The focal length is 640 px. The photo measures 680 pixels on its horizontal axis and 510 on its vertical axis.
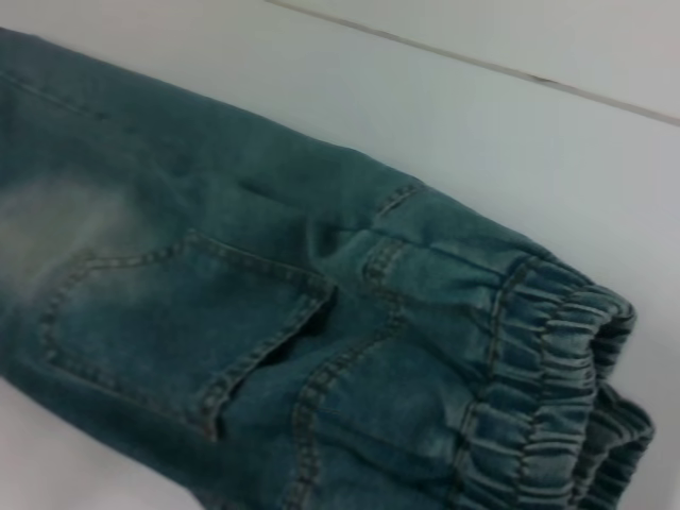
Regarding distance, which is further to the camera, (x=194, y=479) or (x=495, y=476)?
(x=194, y=479)

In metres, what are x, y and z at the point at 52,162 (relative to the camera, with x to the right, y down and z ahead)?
(-0.186, -0.060, 0.409)

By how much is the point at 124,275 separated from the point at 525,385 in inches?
8.34

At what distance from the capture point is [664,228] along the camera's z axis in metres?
0.315

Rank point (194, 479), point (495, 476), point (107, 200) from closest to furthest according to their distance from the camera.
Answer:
point (495, 476) → point (194, 479) → point (107, 200)

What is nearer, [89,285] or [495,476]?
[495,476]

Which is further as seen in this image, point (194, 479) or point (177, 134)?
point (177, 134)

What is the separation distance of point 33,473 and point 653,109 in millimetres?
373

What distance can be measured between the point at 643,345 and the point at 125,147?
30.8cm

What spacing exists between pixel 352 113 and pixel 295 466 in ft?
0.717

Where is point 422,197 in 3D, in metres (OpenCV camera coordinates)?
(0.036, -0.028, 0.304)

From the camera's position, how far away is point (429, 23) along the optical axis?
42.1cm

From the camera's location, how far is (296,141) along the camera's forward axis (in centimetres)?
36.8

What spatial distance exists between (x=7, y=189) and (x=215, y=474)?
0.237 m

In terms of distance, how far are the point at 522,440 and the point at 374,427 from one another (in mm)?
57

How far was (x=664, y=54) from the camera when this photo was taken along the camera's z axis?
368 millimetres

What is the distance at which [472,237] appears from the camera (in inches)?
10.96

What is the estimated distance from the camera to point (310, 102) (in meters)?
0.409

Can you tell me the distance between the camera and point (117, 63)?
474 mm

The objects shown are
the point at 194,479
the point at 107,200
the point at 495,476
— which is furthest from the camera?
the point at 107,200

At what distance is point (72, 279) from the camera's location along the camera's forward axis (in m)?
0.344

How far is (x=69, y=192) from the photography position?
1.284 ft

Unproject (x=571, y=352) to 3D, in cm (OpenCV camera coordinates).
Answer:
(8.4, 3.6, 24.2)
